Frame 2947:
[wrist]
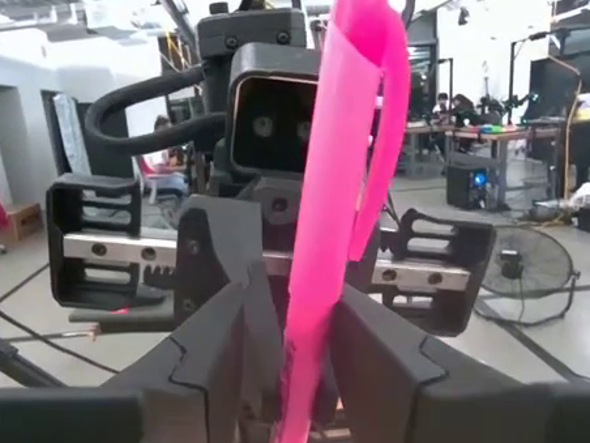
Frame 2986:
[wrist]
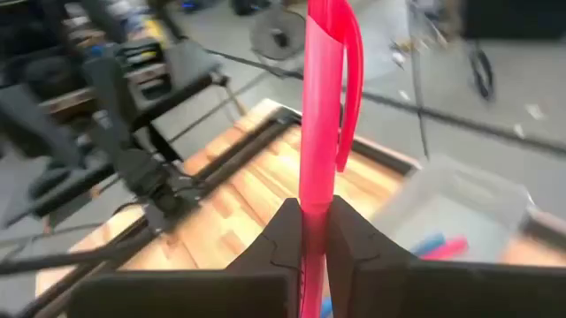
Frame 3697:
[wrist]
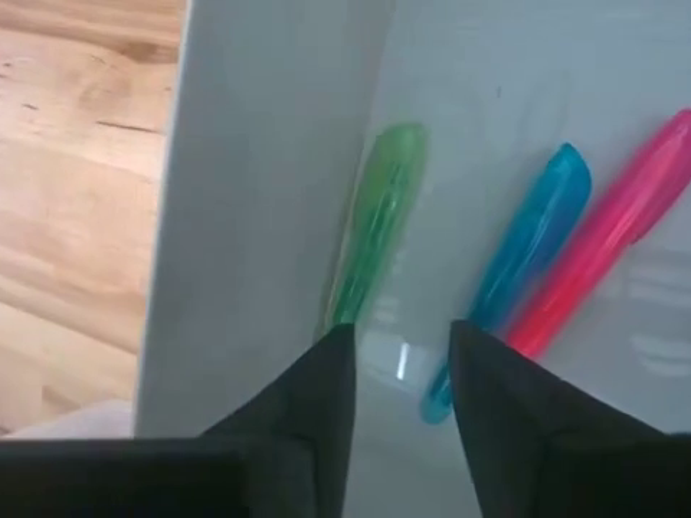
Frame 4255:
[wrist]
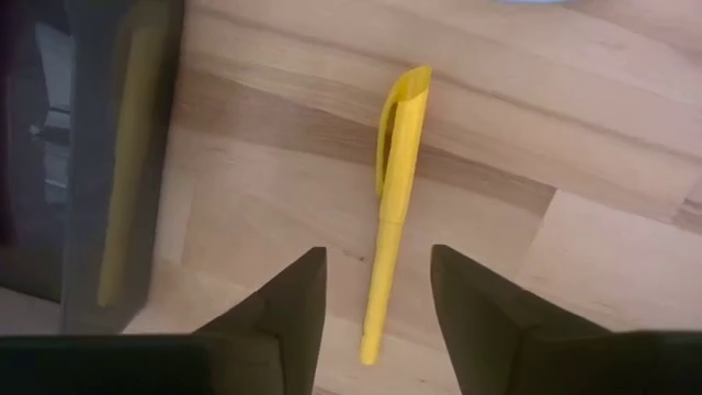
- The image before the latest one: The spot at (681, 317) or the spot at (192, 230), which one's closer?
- the spot at (192, 230)
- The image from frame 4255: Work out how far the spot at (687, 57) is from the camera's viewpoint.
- about 0.14 m
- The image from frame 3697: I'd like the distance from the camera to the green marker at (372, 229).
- about 0.15 m
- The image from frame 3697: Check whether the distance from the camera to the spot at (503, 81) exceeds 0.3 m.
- no
